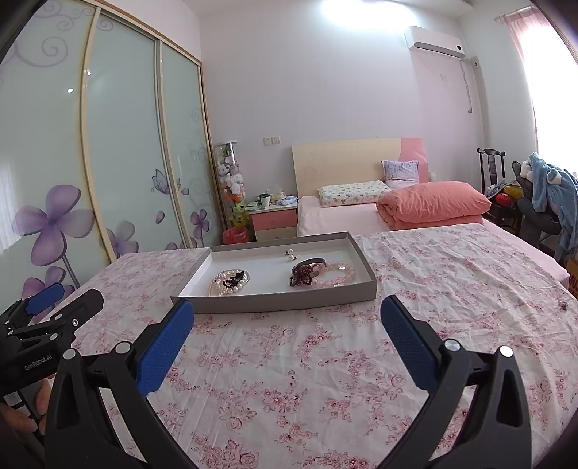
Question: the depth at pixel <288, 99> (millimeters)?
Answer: 2033 mm from the camera.

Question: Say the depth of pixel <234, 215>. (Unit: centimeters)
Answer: Close to 227.2 cm.

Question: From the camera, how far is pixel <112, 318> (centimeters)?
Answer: It's 31.2 cm away.

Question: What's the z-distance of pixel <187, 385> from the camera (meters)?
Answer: Roughly 0.197 m from the viewpoint.

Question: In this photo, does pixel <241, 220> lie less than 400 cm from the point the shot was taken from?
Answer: yes

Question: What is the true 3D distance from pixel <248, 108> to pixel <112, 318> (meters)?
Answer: It comes to 2.324 m.

